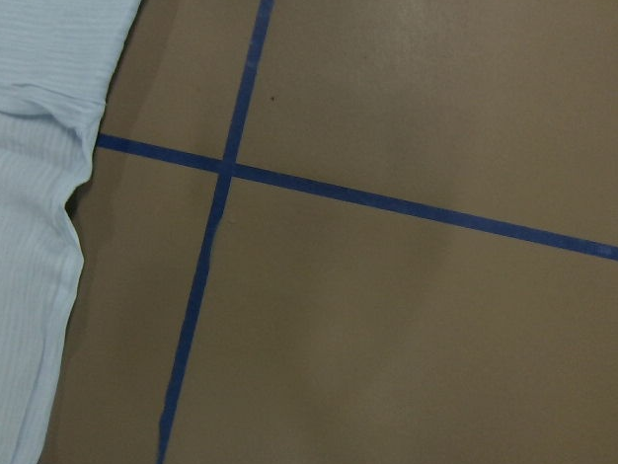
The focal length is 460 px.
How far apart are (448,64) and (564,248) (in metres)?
0.157

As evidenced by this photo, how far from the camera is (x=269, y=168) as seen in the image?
0.331 meters

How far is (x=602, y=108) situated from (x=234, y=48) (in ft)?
0.888

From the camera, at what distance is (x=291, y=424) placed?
328mm

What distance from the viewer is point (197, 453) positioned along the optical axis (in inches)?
12.93

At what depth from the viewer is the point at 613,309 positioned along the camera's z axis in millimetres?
326

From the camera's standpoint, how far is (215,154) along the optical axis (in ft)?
1.086

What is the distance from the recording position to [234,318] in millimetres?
329

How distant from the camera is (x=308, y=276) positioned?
0.329 metres

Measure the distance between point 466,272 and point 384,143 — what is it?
11.0 cm

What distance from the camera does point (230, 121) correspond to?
331 mm

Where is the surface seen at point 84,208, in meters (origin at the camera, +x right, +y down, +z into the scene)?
(-0.163, -0.017, 0.331)

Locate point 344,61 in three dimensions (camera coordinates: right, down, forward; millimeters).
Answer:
(25, -124, 331)

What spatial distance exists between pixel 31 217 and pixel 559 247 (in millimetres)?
379

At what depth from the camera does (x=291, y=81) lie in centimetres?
33.1

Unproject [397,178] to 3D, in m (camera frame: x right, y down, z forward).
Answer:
(0.064, -0.039, 0.329)

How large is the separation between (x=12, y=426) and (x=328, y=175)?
0.953ft

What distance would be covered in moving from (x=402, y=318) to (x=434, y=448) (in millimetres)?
96
